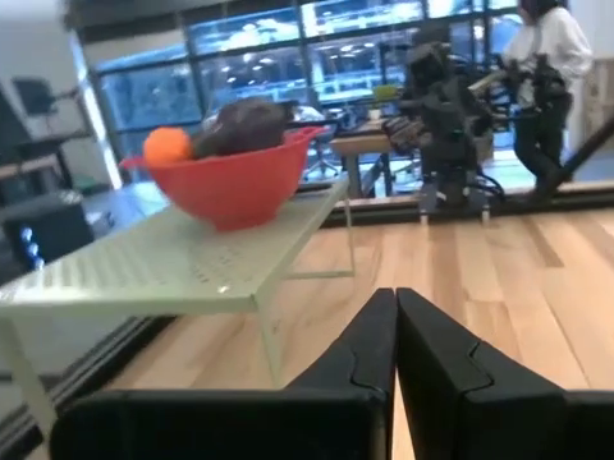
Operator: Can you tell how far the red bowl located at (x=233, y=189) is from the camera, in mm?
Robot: Depth: 353 mm.
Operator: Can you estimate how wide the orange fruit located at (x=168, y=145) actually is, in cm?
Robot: Close to 3.9 cm.
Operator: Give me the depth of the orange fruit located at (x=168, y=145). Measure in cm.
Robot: The orange fruit located at (x=168, y=145) sits about 35.0 cm away.
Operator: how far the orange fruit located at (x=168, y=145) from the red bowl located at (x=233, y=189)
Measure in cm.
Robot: It's about 6.7 cm.
